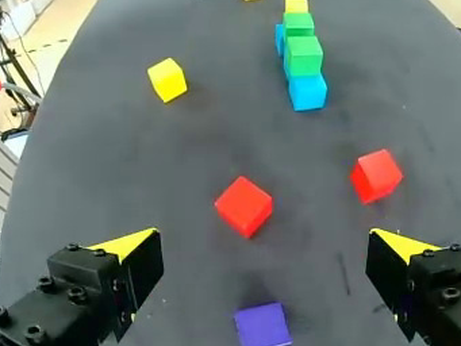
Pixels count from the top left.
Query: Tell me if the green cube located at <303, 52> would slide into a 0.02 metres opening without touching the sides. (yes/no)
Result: No
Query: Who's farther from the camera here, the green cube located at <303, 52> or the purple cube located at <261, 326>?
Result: Looks like the green cube.
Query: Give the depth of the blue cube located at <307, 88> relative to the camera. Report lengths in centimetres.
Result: That's 27.1 centimetres.
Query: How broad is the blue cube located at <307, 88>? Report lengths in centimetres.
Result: About 3.6 centimetres across.
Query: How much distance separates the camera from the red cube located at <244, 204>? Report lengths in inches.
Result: 7.8 inches or so.
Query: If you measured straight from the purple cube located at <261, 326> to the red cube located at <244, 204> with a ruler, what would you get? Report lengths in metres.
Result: Roughly 0.087 metres.
